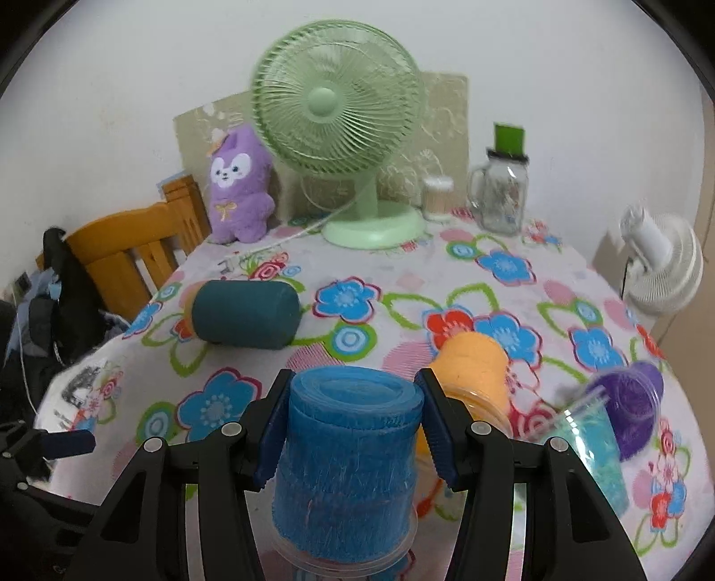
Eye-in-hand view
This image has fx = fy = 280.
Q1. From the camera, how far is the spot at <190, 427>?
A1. 18.6 centimeters

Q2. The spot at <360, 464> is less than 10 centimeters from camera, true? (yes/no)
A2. Yes

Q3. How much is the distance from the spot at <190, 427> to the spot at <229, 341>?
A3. 9.2 centimeters

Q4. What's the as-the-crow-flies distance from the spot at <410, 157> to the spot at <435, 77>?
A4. 17.4 centimeters

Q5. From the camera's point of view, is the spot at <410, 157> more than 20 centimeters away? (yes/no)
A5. Yes

